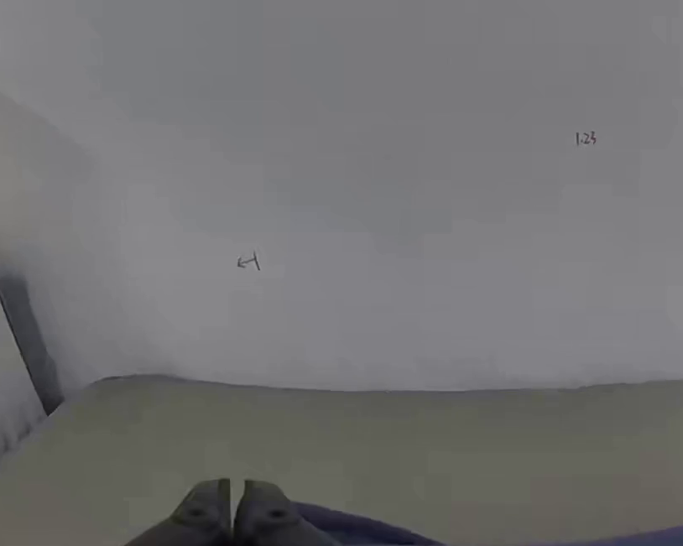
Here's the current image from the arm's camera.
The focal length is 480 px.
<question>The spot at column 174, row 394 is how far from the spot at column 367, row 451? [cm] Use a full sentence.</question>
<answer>The straight-line distance between the spot at column 367, row 451 and the spot at column 174, row 394 is 44.5 cm.</answer>
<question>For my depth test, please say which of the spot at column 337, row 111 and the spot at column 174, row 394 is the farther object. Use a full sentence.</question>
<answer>Ranking the spot at column 337, row 111 and the spot at column 174, row 394 by depth, the farther comes out as the spot at column 174, row 394.</answer>
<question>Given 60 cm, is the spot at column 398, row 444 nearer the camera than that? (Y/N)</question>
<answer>N</answer>
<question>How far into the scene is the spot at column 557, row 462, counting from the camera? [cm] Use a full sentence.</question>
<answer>The distance between the lens and the spot at column 557, row 462 is 68.9 cm.</answer>
